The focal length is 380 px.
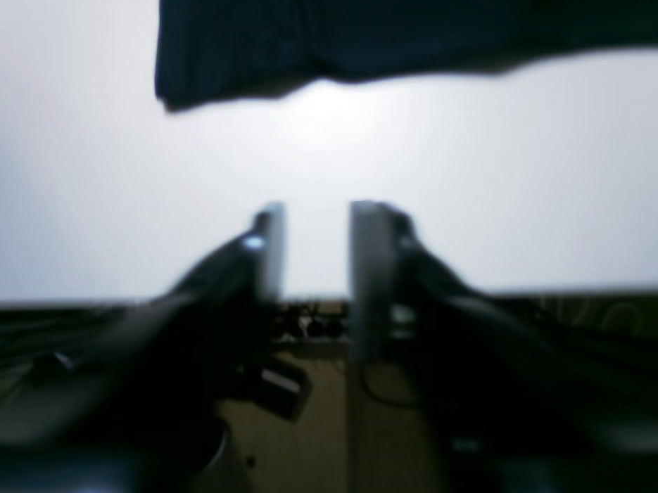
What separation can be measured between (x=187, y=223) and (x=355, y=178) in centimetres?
7.7

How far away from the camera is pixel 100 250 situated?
17.5 cm

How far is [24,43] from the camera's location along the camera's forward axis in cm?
19.7

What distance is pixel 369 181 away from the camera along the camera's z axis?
6.18 inches

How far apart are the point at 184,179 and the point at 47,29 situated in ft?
0.390

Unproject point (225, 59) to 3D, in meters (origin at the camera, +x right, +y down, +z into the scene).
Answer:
(-0.047, -0.085, 0.174)

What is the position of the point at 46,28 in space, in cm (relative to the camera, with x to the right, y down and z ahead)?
(-14.8, -11.4, 19.6)

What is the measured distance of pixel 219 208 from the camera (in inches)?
6.60

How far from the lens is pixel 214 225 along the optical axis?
6.57 inches

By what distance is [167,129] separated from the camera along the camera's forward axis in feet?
0.581

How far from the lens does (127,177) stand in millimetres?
178

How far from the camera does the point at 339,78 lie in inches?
6.49

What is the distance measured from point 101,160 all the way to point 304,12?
0.384 ft

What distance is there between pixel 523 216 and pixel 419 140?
0.163ft

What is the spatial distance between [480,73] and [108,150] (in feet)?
0.557

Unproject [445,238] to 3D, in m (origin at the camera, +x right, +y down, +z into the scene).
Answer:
(0.045, -0.003, 0.149)

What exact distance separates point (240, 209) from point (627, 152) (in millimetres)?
151

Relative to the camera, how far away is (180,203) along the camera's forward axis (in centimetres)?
17.1
